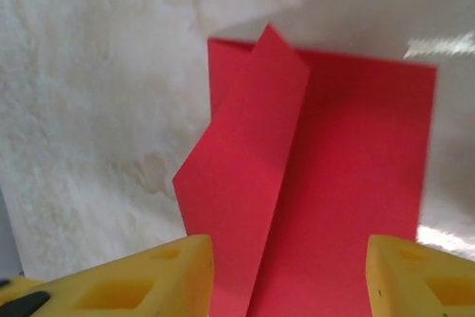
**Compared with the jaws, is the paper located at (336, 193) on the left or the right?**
right

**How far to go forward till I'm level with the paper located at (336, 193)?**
35 mm

